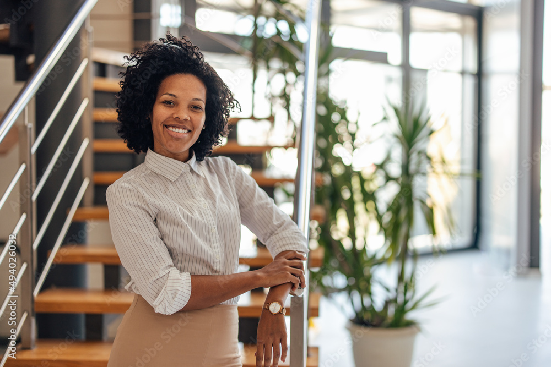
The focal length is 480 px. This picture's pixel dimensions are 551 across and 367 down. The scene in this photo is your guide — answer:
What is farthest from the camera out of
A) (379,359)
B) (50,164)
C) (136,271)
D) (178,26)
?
(178,26)

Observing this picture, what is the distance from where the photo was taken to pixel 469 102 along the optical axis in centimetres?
641

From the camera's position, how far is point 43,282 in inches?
85.4

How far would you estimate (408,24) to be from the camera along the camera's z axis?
5844 mm

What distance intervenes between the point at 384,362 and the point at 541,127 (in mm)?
3528

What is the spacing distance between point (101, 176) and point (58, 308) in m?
0.80

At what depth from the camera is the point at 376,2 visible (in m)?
5.78

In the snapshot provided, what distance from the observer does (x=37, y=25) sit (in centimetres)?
224

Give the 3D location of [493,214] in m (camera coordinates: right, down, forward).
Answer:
(2.66, 0.38, 5.86)

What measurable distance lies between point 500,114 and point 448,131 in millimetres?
695

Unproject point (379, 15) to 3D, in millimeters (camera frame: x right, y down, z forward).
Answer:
(1259, -2044, 5824)

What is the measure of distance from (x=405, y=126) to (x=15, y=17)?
2.16m

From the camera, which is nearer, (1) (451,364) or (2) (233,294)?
(2) (233,294)

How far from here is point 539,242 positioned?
510 cm

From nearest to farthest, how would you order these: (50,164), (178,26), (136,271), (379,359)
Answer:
(136,271) < (50,164) < (379,359) < (178,26)

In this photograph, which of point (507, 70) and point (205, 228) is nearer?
point (205, 228)

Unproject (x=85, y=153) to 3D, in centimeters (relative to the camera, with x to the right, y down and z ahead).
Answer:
(-99, -16, 251)

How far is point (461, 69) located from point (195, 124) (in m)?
5.91

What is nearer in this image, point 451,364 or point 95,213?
point 95,213

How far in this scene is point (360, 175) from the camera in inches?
121

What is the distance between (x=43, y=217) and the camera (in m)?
2.20

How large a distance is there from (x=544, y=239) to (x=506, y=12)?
3540mm

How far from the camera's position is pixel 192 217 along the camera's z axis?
1.19 m
